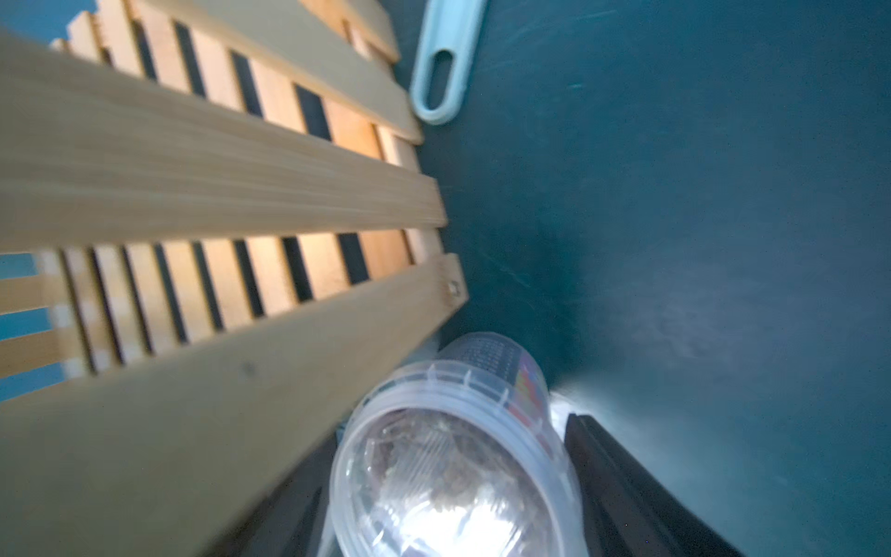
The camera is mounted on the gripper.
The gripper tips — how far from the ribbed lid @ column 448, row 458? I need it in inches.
Around 0.5 inches to the ribbed lid @ column 448, row 458.

